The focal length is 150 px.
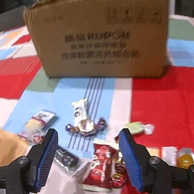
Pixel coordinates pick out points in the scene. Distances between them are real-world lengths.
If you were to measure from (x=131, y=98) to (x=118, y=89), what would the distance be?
0.032 meters

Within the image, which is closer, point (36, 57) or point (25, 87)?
point (25, 87)

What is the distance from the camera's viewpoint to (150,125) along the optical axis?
7.64 inches

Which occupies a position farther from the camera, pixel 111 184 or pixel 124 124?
pixel 124 124

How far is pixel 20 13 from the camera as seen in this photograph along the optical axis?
0.689 m

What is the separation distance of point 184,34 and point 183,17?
0.210 m

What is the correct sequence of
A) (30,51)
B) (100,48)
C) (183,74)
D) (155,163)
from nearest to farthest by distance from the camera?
(155,163), (100,48), (183,74), (30,51)

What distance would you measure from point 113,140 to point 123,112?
0.049 metres

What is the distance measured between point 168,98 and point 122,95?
7.8cm

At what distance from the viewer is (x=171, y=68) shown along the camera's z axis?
0.899 ft

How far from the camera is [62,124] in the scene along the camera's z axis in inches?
8.59

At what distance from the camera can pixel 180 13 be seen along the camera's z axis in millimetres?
2548

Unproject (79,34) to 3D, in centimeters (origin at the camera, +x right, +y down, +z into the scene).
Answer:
(-2.6, -9.6, 21.1)

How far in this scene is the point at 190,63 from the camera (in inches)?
10.93

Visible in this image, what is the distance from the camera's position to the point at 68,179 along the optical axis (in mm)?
160

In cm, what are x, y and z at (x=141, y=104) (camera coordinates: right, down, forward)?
(7.1, 1.2, 22.5)

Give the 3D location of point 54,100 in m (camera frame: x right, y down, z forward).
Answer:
(-0.075, 0.006, 0.256)

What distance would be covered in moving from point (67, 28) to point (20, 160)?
0.196 m

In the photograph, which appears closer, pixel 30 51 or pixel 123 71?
pixel 123 71

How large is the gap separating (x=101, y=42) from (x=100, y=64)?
4.6cm

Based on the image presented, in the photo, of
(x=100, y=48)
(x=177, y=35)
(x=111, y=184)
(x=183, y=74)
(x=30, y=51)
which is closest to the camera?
(x=111, y=184)

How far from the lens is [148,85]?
9.84 inches

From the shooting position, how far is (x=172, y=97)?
22.5 cm
